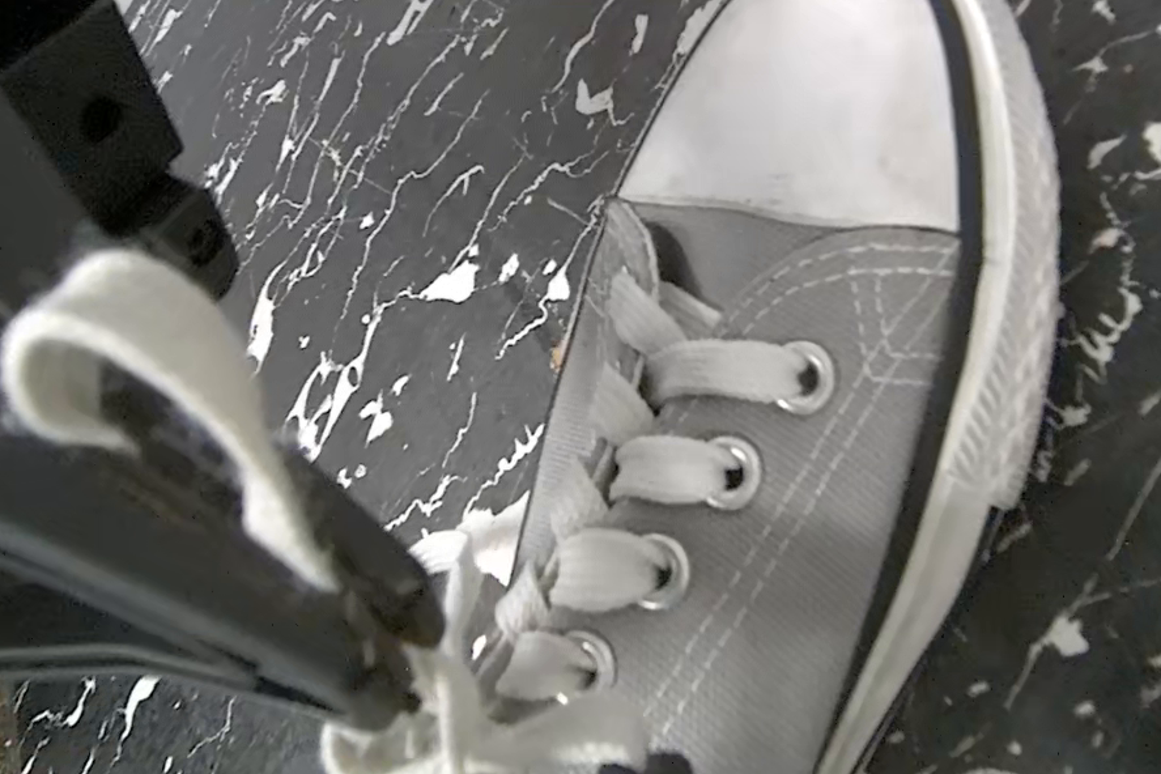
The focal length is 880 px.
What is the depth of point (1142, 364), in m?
0.139
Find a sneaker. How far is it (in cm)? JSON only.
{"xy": [785, 447], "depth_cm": 12.3}
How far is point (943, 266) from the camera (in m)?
0.125
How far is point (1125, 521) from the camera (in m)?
0.134
